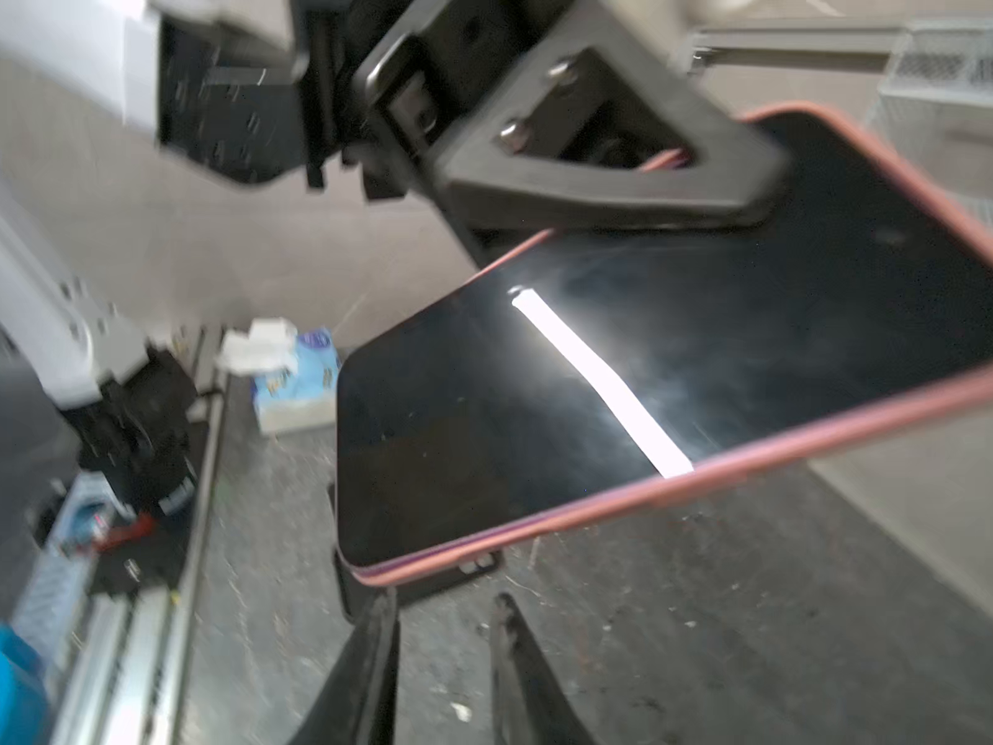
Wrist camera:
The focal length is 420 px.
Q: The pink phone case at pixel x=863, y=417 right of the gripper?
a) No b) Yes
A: b)
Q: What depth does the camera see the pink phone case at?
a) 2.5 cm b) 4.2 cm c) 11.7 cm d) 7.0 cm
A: d)
